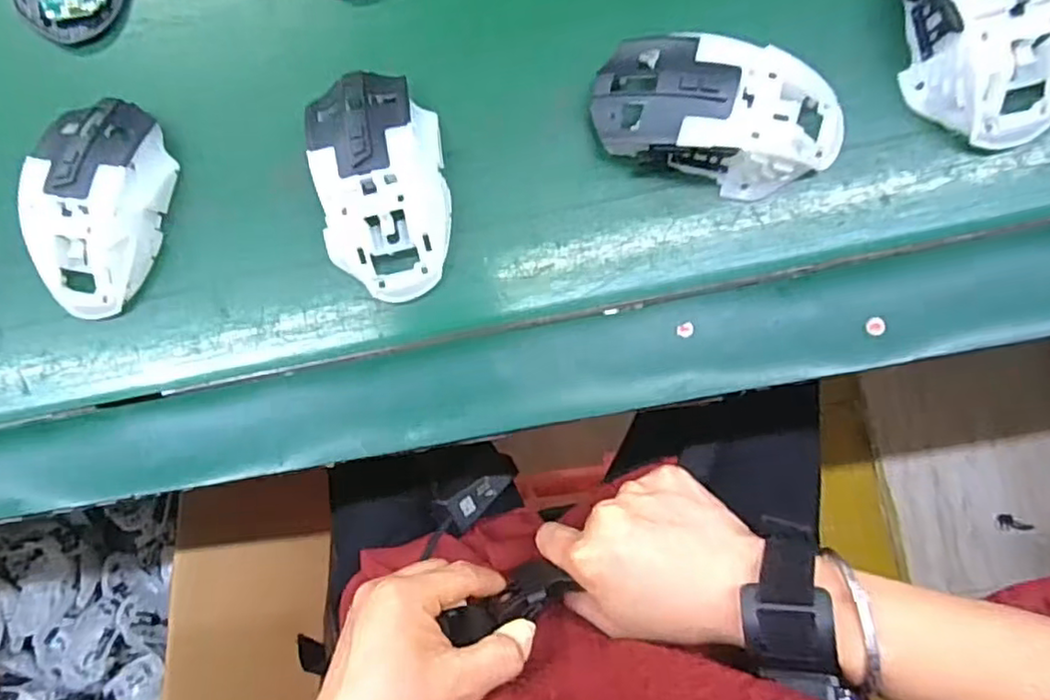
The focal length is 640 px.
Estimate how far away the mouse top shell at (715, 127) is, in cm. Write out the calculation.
Endpoints: (600, 67), (837, 158)
Real size ≈ 12.0 cm
Size in pixels = √((837 − 600)² + (158 − 67)²) = 254 px
Depth = focal length × real size / size in pixels = 640 × 12.0 / 254 = 30.2 cm
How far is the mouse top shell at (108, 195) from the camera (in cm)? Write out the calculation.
Endpoints: (103, 98), (103, 320)
Real size ≈ 11.8 cm
Size in pixels = 320 − 98 = 222 px
Depth = focal length × real size / size in pixels = 640 × 11.8 / 222 = 34.0 cm
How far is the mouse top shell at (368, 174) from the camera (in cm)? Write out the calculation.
Endpoints: (361, 71), (400, 303)
Real size ≈ 11.8 cm
Size in pixels = √((400 − 361)² + (303 − 71)²) = 235 px
Depth = focal length × real size / size in pixels = 640 × 11.8 / 235 = 32.1 cm
